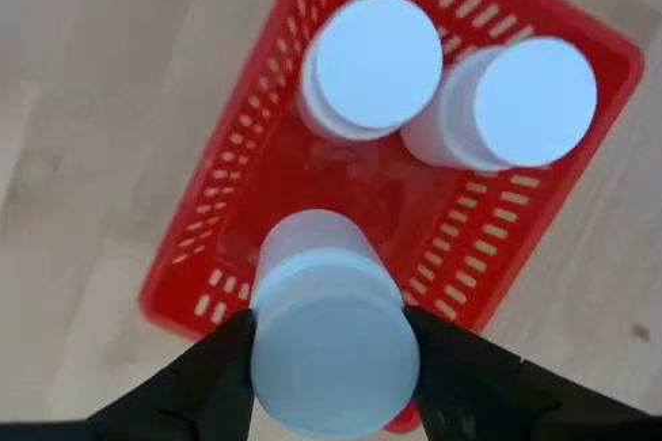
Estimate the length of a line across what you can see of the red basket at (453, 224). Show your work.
Real span ≈ 11.3 cm
Edge pixels: (229, 100), (533, 245)
Span in the image = sqrt((533 - 229)^2 + (245 - 100)^2) = 337 px
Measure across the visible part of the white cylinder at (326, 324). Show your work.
Real span ≈ 3.1 cm
Edge pixels: (257, 324), (409, 324)
Span in the image = 409 - 257 = 152 px
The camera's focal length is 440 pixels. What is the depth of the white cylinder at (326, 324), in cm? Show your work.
Distance from the camera = focal length * real span / span in the image = 440 * 3.1 / 152 = 9.0 cm
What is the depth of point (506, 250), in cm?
15.6
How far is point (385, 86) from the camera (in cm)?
11.9
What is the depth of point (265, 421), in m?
0.22
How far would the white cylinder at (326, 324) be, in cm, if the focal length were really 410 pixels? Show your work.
Distance from the camera = focal length * real span / span in the image = 410 * 3.1 / 152 = 8.4 cm
